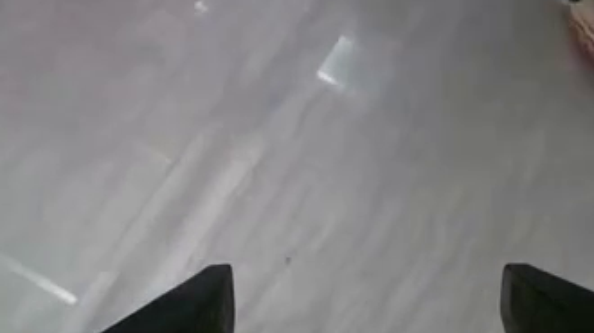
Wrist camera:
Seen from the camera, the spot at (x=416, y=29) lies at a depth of 23 cm.
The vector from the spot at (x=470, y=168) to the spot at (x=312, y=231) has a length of 6 cm.
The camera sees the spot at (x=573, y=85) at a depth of 23 cm.
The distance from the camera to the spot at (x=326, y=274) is 19 cm.
